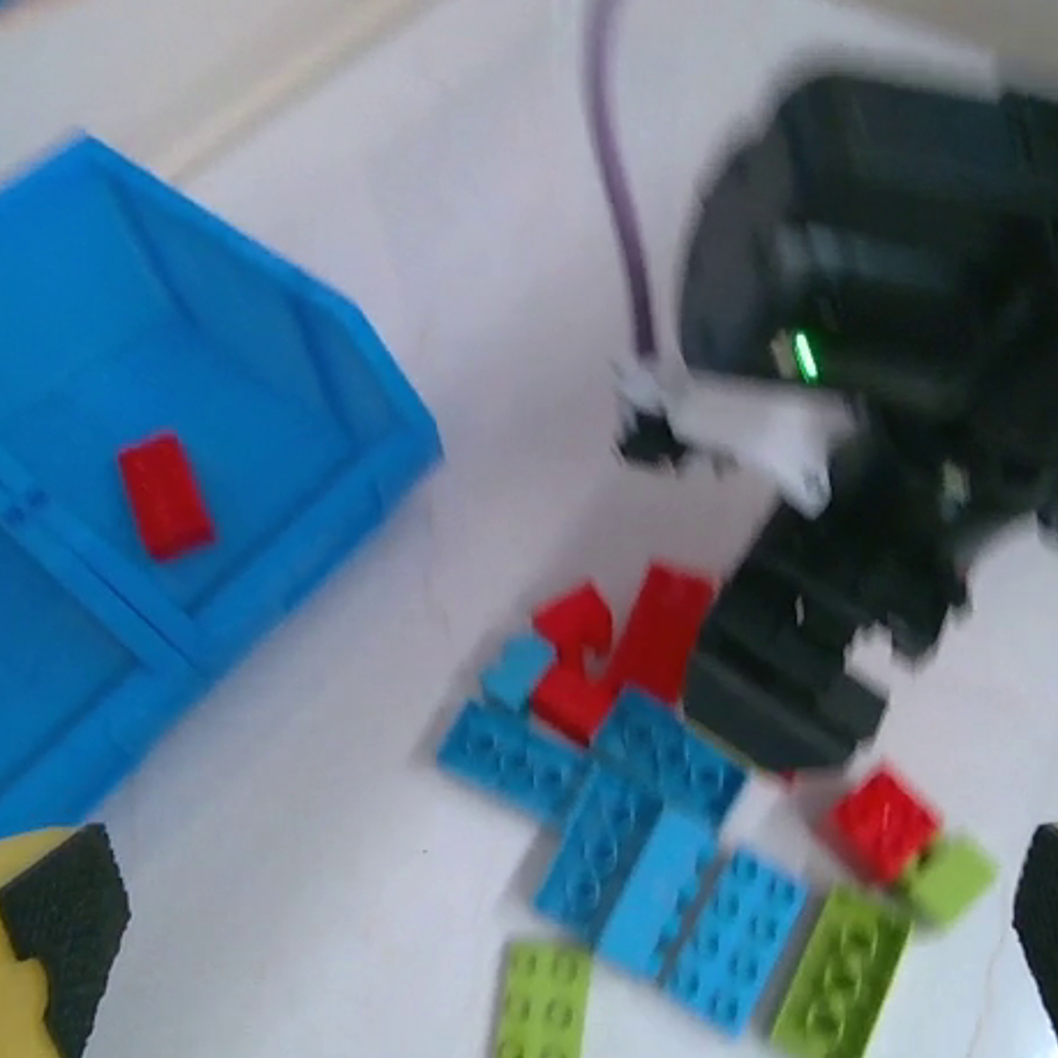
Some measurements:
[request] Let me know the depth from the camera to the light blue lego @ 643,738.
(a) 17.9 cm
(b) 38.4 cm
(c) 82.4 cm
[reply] b
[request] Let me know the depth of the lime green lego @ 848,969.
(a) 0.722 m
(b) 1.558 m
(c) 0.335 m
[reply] c
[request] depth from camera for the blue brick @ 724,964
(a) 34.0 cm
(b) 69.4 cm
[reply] a
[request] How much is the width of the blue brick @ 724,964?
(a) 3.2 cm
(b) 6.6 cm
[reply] a
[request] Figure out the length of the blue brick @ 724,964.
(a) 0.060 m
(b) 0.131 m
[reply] a
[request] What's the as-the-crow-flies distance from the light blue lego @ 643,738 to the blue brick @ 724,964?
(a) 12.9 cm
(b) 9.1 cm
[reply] b
